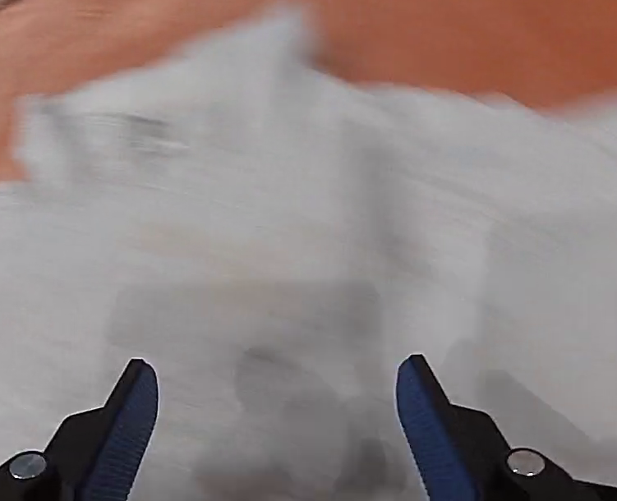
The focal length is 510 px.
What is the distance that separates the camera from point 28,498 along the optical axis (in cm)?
6.4

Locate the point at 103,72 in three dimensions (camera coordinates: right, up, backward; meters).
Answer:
(-0.182, 0.159, -0.407)

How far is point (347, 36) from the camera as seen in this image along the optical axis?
0.319 meters

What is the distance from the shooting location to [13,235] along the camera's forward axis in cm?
26.9

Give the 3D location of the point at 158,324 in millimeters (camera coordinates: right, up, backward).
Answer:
(-59, -29, -192)

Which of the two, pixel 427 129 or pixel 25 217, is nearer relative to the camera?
pixel 427 129

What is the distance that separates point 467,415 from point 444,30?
0.881 feet

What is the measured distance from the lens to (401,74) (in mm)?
280

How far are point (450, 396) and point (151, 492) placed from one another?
0.099m

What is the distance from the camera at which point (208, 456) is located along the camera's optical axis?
0.148 meters

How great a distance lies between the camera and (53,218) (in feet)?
0.866

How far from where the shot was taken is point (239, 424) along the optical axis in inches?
5.95

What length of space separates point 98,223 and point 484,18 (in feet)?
0.871

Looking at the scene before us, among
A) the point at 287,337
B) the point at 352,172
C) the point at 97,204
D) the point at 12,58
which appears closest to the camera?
the point at 287,337

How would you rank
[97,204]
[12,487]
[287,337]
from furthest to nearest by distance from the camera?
[97,204]
[287,337]
[12,487]

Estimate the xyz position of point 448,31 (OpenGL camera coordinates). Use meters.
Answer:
(0.091, 0.137, -0.291)

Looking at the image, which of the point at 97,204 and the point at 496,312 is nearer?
the point at 496,312

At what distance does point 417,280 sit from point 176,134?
0.174 metres

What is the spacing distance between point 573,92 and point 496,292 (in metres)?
0.144

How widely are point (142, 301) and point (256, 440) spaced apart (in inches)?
3.45

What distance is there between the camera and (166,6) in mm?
449

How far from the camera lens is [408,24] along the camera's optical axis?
12.09 inches
